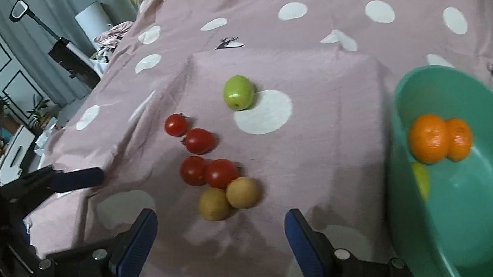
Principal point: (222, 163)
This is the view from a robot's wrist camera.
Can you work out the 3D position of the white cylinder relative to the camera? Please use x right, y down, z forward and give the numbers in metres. [-0.713, -0.749, 0.787]
